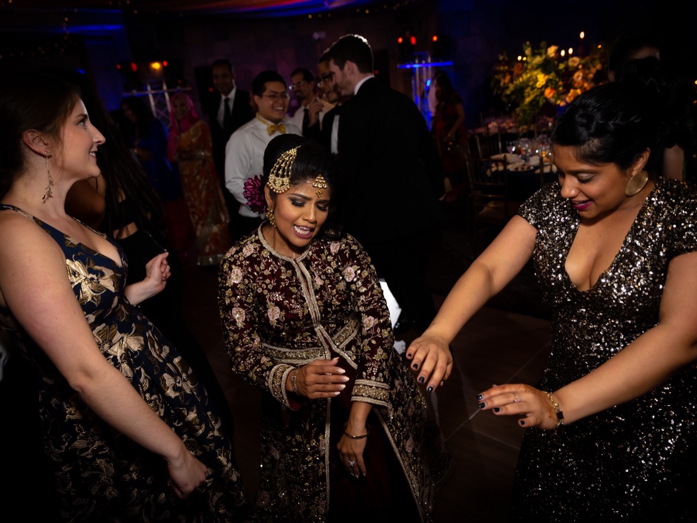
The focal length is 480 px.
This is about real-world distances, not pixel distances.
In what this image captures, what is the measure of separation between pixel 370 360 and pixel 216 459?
1.96 ft

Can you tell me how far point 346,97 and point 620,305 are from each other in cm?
246

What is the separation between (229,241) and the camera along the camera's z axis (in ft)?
17.7

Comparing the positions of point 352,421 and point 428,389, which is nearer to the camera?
point 428,389

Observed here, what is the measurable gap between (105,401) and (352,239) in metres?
0.94

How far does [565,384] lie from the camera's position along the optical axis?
1.48 m

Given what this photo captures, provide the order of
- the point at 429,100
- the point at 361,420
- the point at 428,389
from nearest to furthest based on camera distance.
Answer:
the point at 428,389
the point at 361,420
the point at 429,100

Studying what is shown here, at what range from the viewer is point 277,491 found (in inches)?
71.1

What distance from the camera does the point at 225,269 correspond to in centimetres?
165

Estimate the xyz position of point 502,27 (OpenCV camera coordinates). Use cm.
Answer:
(282, -428, 883)

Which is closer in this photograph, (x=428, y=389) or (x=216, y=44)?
(x=428, y=389)

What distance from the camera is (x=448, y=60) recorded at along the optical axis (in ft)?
30.3

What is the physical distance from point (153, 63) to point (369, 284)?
9364 mm

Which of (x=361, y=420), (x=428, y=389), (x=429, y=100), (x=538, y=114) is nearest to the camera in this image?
(x=428, y=389)

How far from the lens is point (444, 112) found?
7268 millimetres

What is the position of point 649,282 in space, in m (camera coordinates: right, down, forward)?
(0.77, 0.05, 1.23)

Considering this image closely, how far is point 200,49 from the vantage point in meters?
10.4

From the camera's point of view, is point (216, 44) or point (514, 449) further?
point (216, 44)

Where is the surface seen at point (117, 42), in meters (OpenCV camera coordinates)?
(-4.66, -4.42, 9.84)

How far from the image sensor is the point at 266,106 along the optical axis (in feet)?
11.9

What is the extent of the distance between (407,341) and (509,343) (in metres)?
0.69

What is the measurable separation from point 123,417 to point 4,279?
42cm

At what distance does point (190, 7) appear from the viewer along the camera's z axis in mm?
9087
